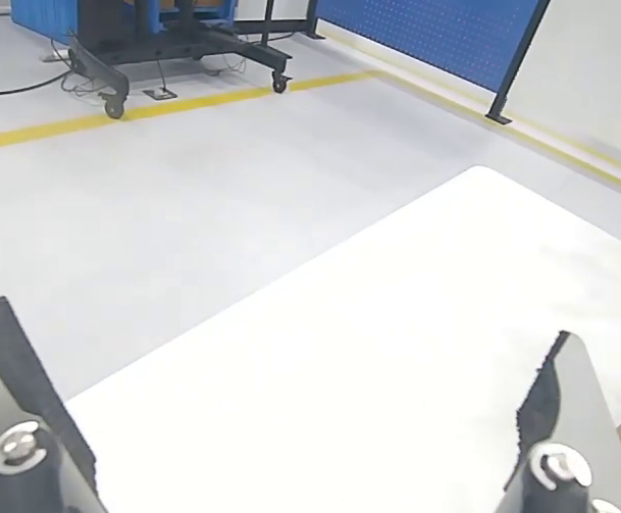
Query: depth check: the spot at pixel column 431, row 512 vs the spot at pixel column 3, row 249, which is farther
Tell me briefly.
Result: The spot at pixel column 3, row 249 is farther.
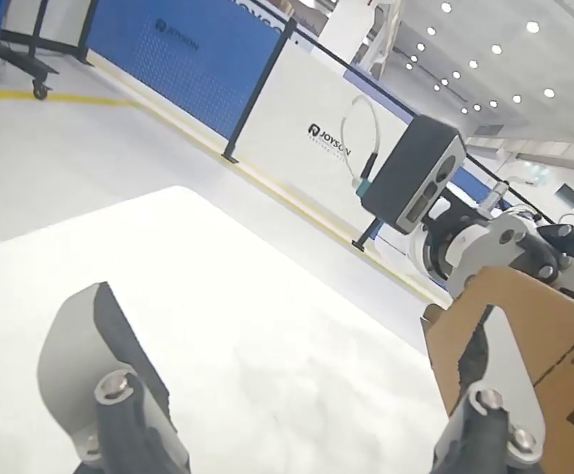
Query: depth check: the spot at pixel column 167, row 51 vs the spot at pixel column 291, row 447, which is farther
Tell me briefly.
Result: The spot at pixel column 167, row 51 is farther.
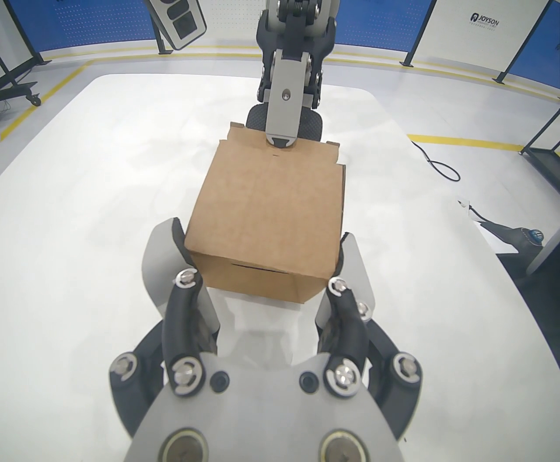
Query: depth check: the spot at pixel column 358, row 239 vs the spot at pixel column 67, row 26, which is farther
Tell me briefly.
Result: The spot at pixel column 67, row 26 is farther.
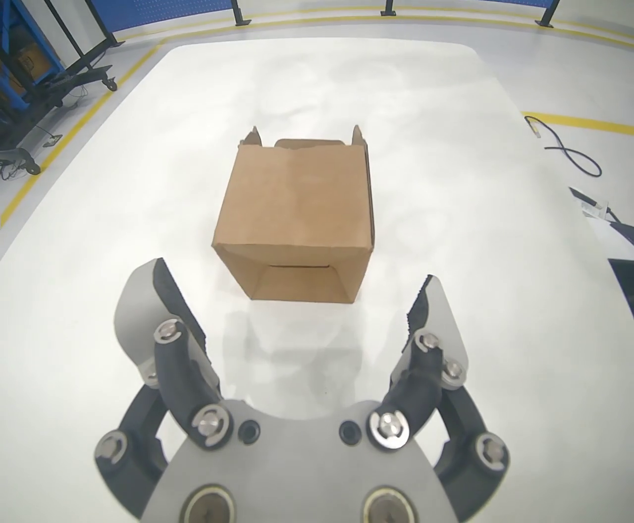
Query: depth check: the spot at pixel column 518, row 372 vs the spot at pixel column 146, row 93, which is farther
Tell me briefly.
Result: The spot at pixel column 146, row 93 is farther.
